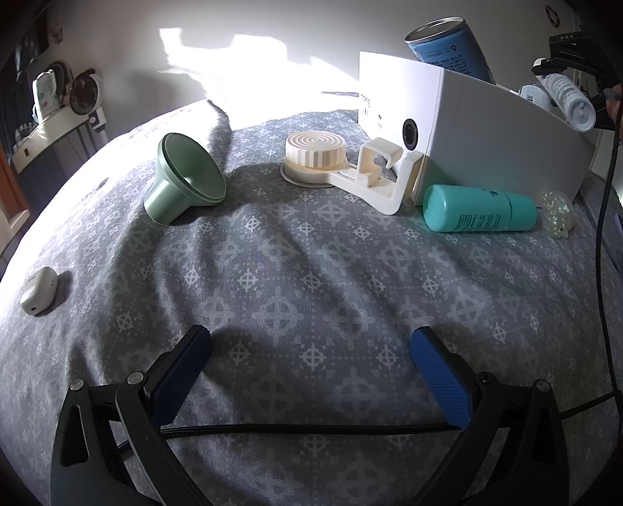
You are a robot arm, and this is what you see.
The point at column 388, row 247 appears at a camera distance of 142 mm.
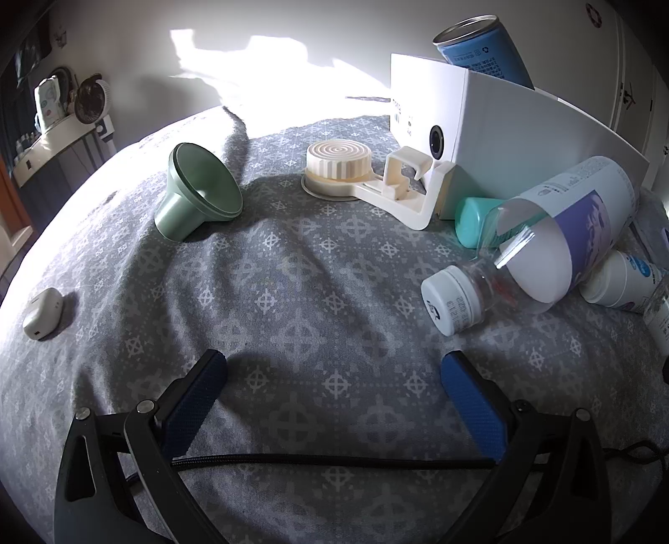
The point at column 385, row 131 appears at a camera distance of 273 mm.
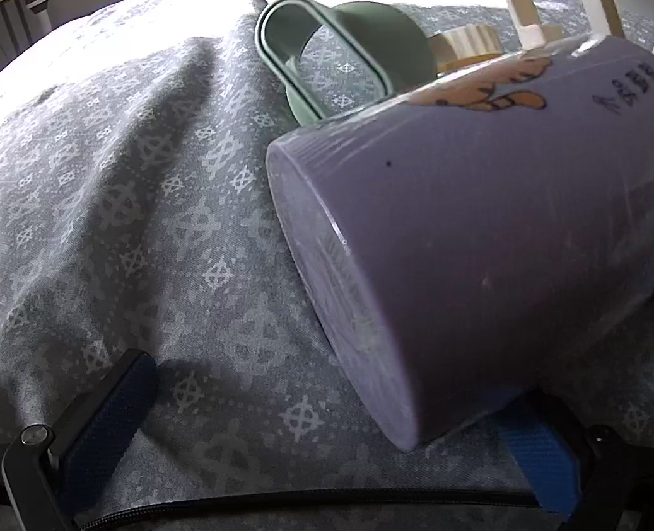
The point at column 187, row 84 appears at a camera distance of 184 mm.
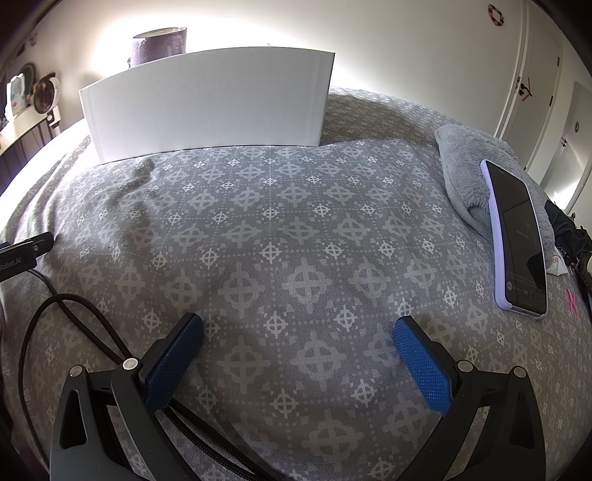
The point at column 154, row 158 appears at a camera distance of 209 mm.
